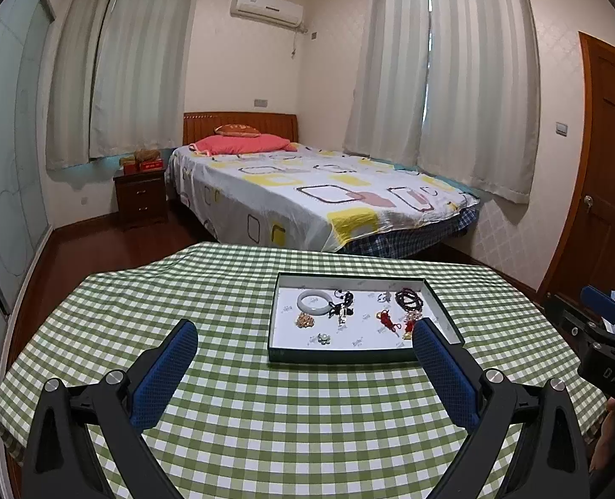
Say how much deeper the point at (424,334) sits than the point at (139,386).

about 3.6 centimetres

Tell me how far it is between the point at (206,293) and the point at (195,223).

about 176.6 centimetres

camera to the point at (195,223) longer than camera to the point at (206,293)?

yes

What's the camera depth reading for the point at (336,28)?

about 207.8 centimetres

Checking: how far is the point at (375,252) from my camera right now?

about 89.4 centimetres

